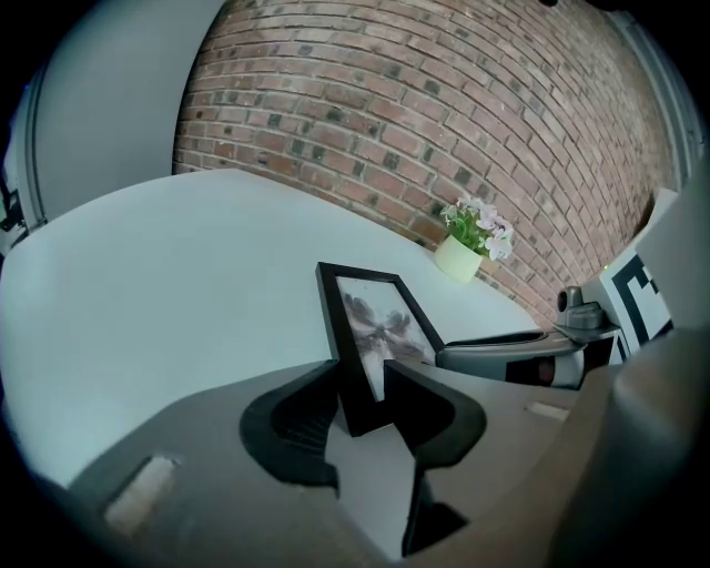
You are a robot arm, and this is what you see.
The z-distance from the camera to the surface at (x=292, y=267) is 16.4 cm.
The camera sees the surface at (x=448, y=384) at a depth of 6.2 cm.
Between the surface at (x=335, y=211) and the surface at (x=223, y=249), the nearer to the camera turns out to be the surface at (x=223, y=249).
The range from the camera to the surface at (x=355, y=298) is 15.0 cm.
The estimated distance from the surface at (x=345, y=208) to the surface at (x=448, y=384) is 46.0 cm.
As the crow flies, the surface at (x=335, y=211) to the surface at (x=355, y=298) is 29.7 cm.
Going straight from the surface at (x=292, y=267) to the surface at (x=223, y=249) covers 7.4 cm.
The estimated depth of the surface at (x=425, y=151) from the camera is 33.1 cm.
